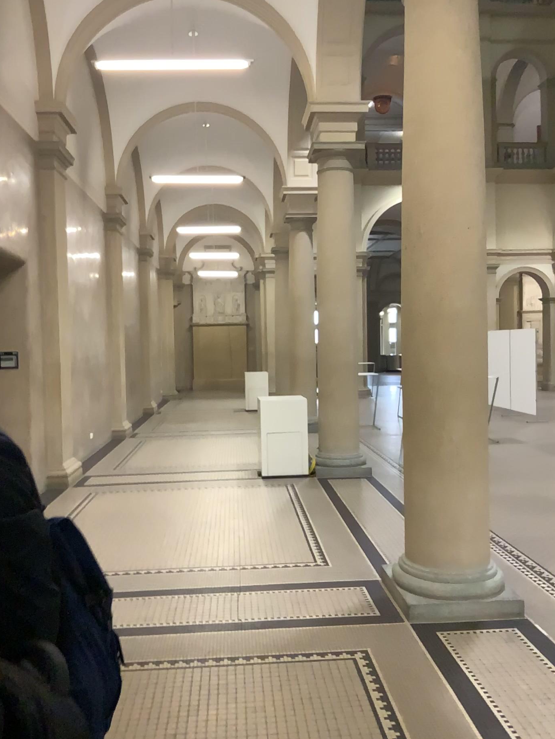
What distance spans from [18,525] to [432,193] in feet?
11.3

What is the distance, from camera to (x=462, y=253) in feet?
13.1

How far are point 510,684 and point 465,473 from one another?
124cm

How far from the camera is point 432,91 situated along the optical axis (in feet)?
12.9

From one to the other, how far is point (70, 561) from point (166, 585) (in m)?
3.35

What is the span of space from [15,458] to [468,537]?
11.1 feet

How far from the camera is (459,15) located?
3925mm

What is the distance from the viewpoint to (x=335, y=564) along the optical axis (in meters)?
4.79

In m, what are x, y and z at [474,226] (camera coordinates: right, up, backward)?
(1.22, 0.89, -4.00)

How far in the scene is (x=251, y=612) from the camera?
13.2 feet

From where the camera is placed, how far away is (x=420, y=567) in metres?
4.12

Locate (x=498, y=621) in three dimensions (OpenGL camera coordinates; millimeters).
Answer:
(1301, -1482, -3833)

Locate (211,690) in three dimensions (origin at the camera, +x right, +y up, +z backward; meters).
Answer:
(-0.32, -1.55, -3.15)

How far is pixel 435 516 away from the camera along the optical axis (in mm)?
4090

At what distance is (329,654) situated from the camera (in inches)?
137

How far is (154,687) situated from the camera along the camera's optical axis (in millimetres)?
3171

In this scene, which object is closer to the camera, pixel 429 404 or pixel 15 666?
pixel 15 666

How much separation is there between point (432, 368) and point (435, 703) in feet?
6.18

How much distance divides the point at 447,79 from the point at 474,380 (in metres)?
1.86
